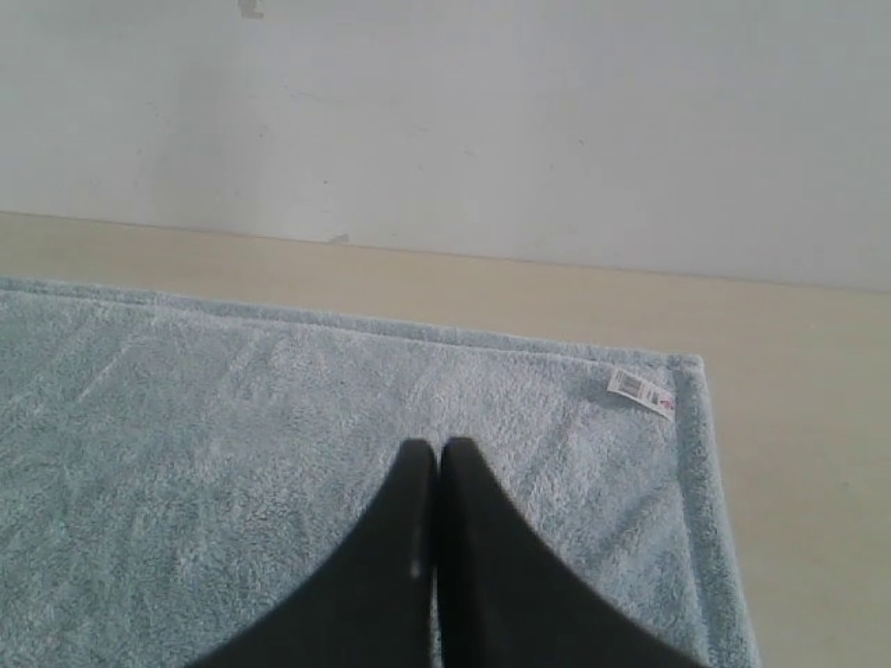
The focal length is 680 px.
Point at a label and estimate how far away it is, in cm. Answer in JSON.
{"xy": [643, 391], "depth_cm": 47.6}
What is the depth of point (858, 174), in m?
0.595
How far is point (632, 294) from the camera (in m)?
0.630
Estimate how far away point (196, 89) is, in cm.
68.5
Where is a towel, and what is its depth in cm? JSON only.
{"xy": [209, 459], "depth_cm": 41.5}
